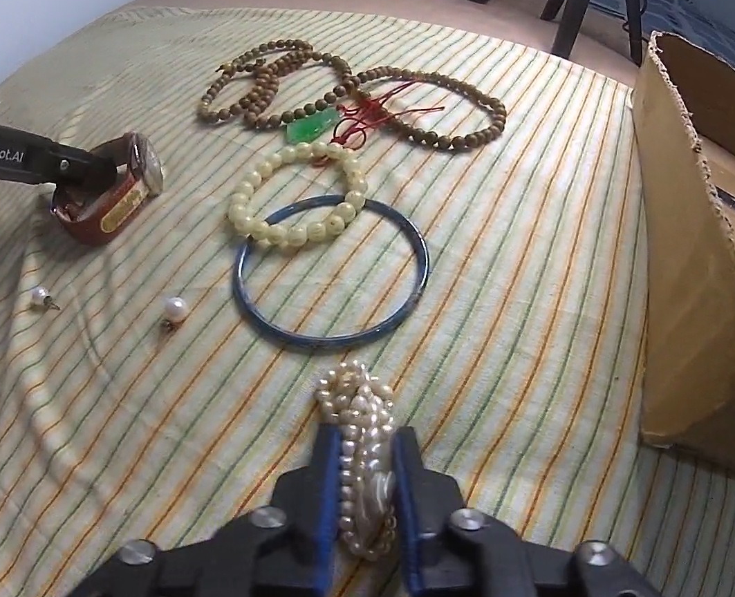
The spot at pixel (260, 427): more than 10 inches from the lens or not? Yes or no?
no

I want to know how far the spot at pixel (594, 551) is from the camera.
2.4 inches, roughly.

Depth ordering question: the spot at pixel (72, 57) in front of the spot at pixel (573, 463) relative to the camera? Yes or no?
no

What's the camera's distance to the spot at pixel (609, 341)?
The camera is 5.4 inches from the spot at pixel (609, 341).

